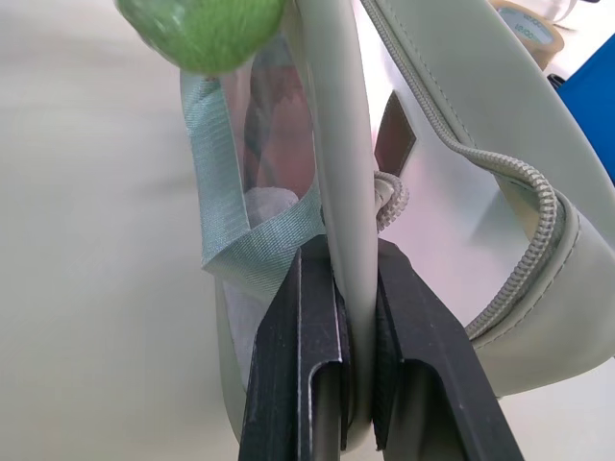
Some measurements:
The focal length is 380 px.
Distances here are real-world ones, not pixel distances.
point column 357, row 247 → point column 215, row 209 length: 0.07 metres
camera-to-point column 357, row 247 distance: 0.07 metres
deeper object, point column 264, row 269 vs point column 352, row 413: point column 264, row 269
